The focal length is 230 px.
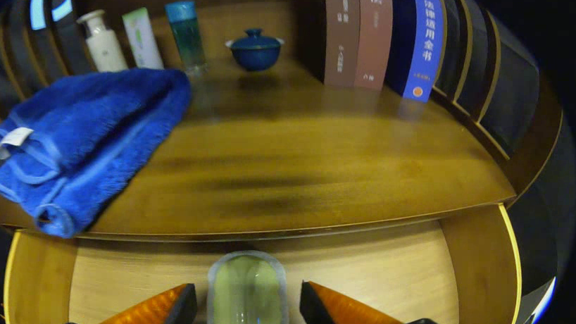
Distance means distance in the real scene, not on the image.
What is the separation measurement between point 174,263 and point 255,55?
272 mm

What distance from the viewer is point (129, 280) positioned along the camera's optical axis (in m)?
0.160

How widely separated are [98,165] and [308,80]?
235 mm

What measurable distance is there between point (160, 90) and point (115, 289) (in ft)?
0.760

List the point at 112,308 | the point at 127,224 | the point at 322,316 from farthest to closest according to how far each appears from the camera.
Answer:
the point at 112,308 → the point at 127,224 → the point at 322,316

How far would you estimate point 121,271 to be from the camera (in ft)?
0.544

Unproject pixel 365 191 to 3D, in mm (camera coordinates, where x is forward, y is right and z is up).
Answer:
(137, 48, -19)

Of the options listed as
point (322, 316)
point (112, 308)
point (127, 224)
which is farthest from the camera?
point (112, 308)

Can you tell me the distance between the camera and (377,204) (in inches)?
5.09

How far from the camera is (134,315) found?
0.067m

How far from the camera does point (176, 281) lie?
168 millimetres

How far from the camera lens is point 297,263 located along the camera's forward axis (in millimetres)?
191

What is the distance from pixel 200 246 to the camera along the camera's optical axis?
196mm

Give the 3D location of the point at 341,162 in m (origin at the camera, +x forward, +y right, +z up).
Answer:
(0.156, 0.037, 0.001)

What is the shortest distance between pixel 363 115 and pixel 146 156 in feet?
0.625

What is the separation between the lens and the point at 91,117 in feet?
0.362

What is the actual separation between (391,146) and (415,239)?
0.131 metres

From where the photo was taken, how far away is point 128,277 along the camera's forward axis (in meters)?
0.163

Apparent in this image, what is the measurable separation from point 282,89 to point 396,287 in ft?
0.855

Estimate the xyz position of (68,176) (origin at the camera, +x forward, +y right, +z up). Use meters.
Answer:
(0.102, -0.144, -0.003)

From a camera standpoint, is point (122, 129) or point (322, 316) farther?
point (122, 129)

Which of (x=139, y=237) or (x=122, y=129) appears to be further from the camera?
(x=122, y=129)

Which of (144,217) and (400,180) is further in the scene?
(400,180)
